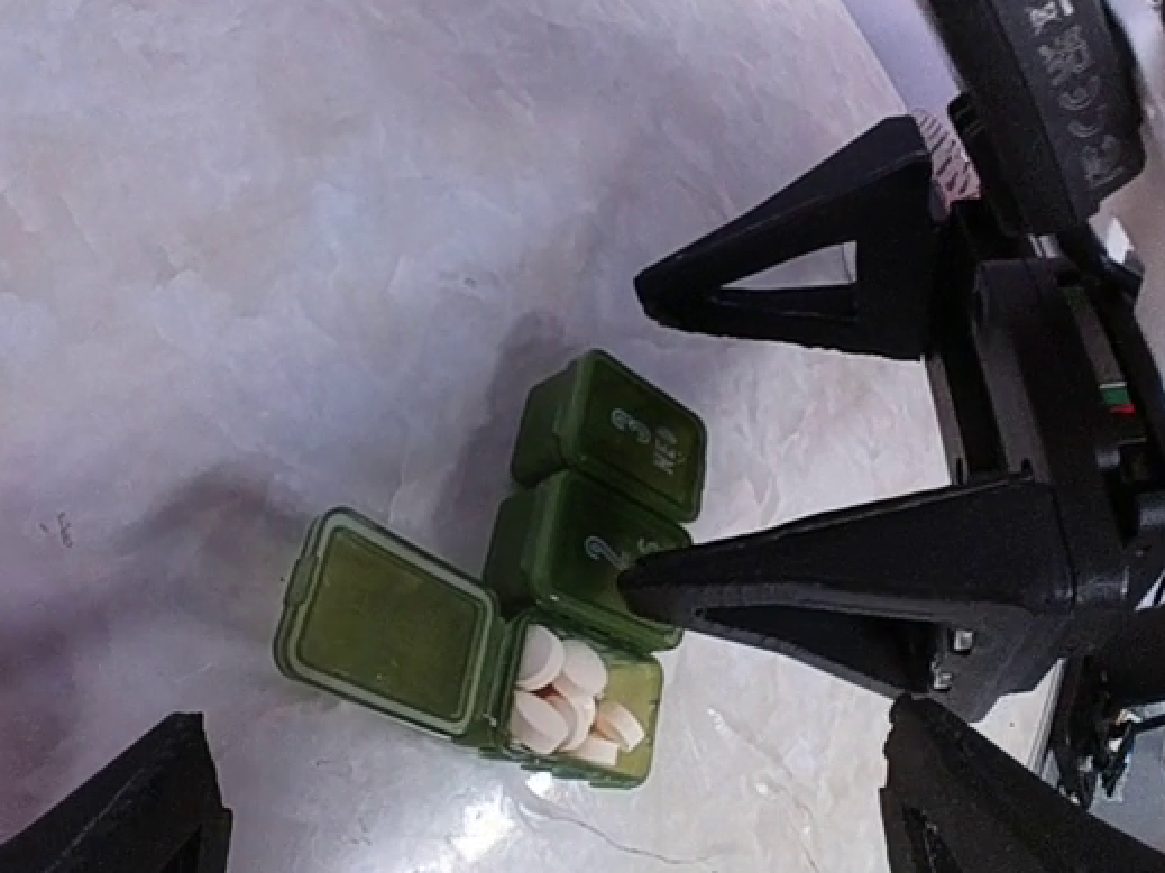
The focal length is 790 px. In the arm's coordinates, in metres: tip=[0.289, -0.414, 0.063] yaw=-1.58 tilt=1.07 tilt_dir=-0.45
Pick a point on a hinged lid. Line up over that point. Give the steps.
Hinged lid: at (387, 627)
Going straight down, the gripper lands at: (364, 749)
Offset right in the image ≈ -0.009 m (as if seen from straight overhead; perspective puts the point's pixel right of the landing spot)
Offset up in the image ≈ 0.020 m
Image right, in the arm's axes = (cos(yaw), sin(yaw)) = (cos(-1.58), sin(-1.58)) = (-0.009, -1.000)
Image up, in the arm's axes = (-sin(yaw), cos(yaw)) = (1.000, -0.009)
Move = offset right × image right + offset up × image up = -0.009 × (-0.009, -1.000) + 0.020 × (1.000, -0.009) = (0.020, 0.009) m
Goal = tip + move = (0.289, -0.414) + (0.020, 0.009) = (0.309, -0.405) m
Length of the move = √(0.020² + 0.009²) = 0.022 m
Lined up before the move (within 0.02 m)? 0.022 ≥ 0.02, so no
